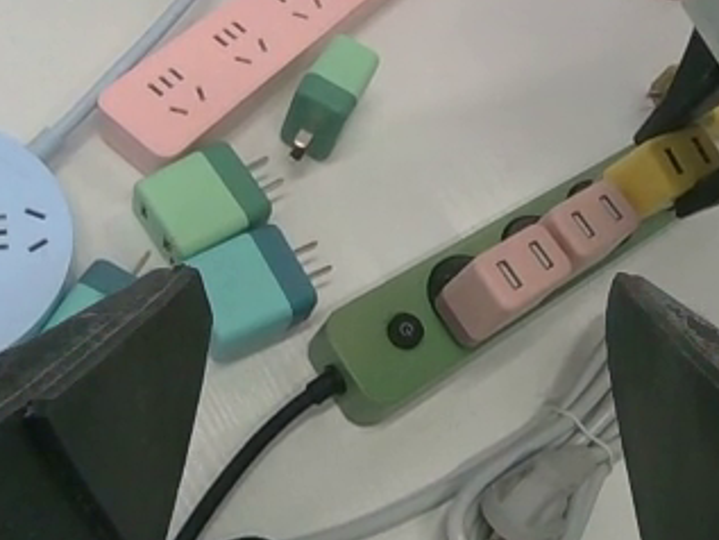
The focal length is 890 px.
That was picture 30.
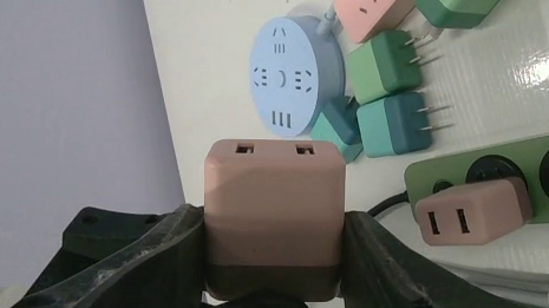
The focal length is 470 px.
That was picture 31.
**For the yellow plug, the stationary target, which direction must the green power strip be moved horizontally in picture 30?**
right

